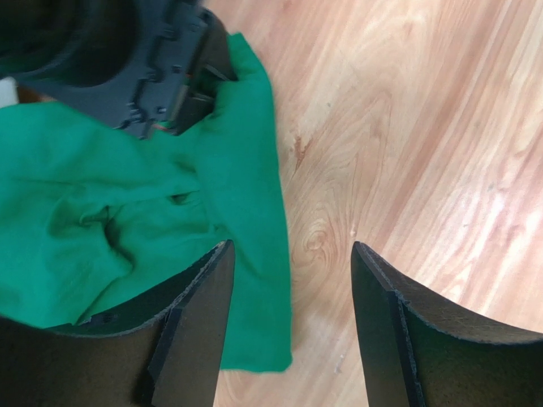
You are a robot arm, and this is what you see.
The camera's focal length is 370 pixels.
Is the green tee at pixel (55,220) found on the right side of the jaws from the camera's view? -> no
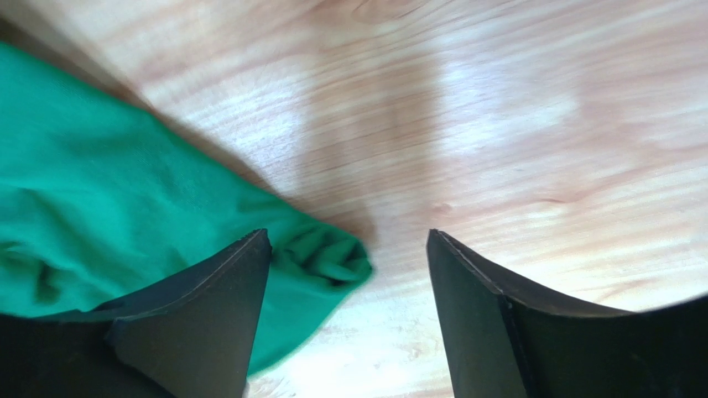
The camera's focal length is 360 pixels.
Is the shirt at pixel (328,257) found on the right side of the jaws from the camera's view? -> no
